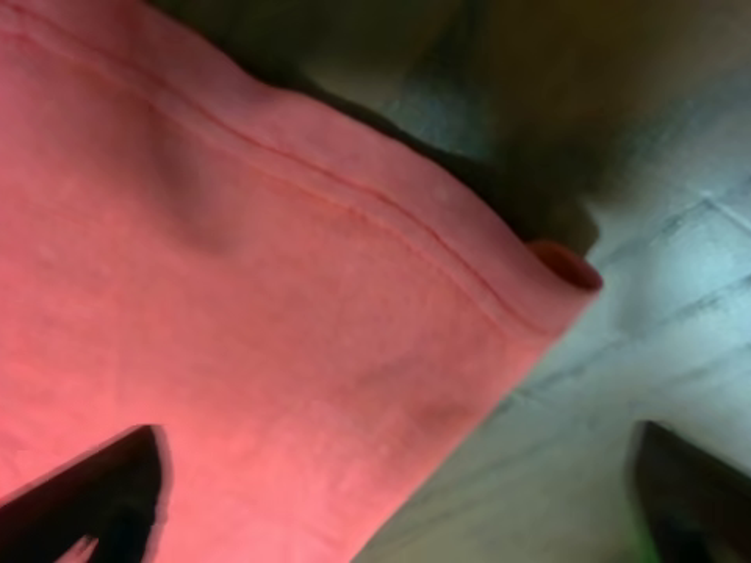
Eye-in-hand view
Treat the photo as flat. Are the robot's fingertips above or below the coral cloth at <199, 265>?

below

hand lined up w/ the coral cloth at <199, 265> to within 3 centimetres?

no

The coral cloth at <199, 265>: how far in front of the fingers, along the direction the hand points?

4.4 centimetres

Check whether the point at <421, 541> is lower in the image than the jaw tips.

yes

